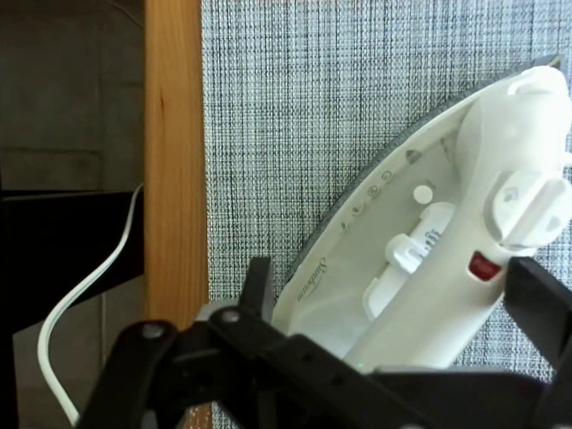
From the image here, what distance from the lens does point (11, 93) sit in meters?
0.916

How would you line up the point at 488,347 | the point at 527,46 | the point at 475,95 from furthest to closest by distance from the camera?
1. the point at 488,347
2. the point at 527,46
3. the point at 475,95

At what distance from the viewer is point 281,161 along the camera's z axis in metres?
0.277

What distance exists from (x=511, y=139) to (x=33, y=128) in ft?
3.173

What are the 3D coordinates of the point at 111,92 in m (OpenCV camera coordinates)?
(-0.344, -0.241, 0.886)

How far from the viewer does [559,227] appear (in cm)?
15.3

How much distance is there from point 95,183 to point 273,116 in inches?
29.25

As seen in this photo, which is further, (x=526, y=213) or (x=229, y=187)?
(x=229, y=187)

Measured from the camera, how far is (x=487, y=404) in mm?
84

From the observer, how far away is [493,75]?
25.1cm

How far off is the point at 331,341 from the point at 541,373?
150 millimetres

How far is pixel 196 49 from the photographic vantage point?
275 millimetres

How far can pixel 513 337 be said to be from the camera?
10.83 inches

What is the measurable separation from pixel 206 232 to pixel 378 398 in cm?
22.9

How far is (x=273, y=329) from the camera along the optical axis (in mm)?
109

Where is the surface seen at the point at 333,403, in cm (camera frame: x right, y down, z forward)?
(0.9, 3.4, 7.8)

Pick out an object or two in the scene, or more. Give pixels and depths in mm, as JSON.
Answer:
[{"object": "small dark-red inset", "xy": [484, 267], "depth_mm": 160}, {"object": "round white dial", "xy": [532, 209], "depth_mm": 155}]

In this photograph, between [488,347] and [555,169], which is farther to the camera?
[488,347]
